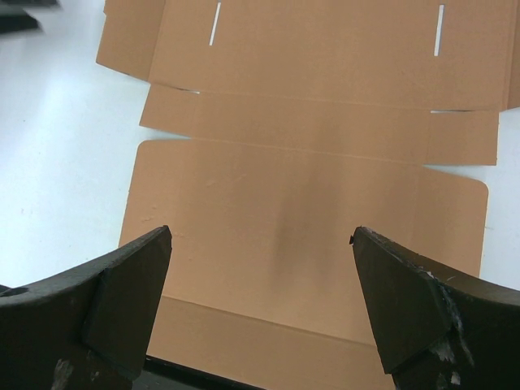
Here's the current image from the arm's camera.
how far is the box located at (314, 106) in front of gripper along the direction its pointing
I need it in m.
0.22 meters
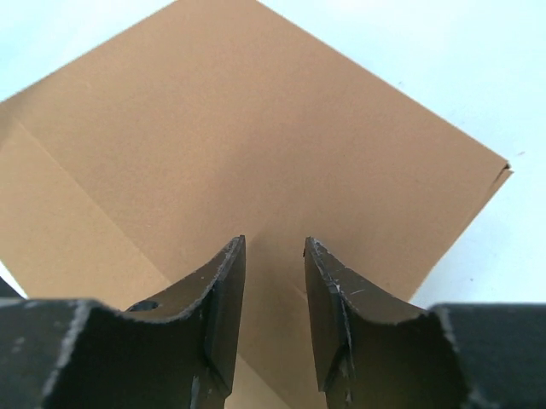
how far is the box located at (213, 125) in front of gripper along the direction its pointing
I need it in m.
0.08 meters
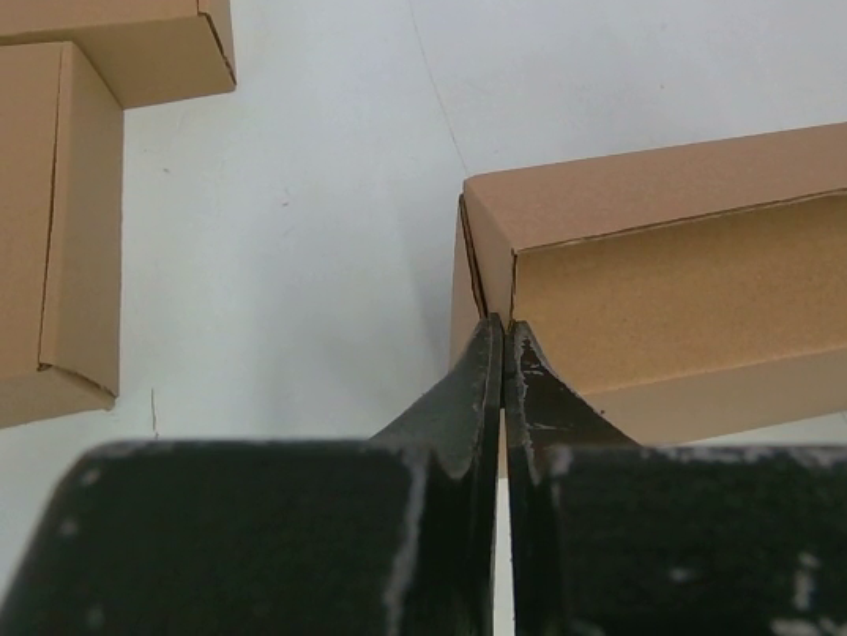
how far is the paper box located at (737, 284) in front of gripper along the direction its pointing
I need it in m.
0.04 meters
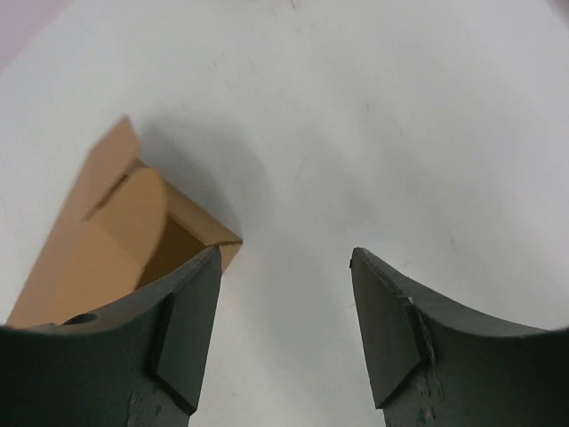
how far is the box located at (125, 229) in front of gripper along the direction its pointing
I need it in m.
0.06 meters
